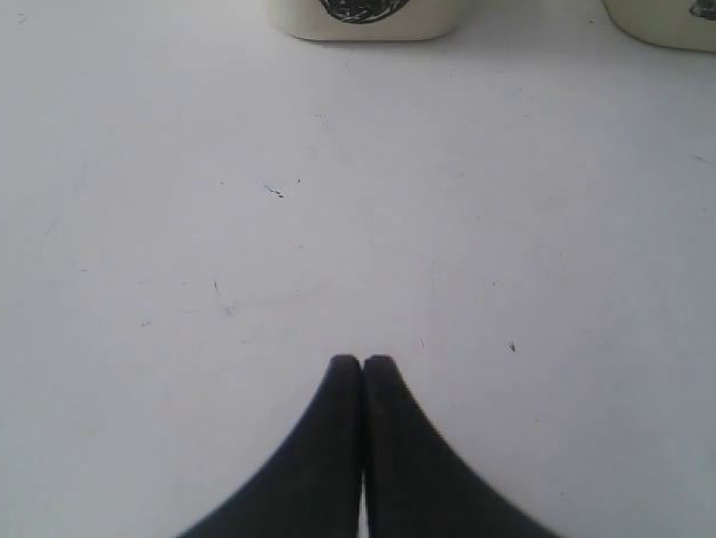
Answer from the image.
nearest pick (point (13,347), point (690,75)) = point (13,347)
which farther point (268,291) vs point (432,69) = point (432,69)
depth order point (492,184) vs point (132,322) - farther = point (492,184)
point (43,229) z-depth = 27.9 cm
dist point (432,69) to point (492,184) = 12.7 cm
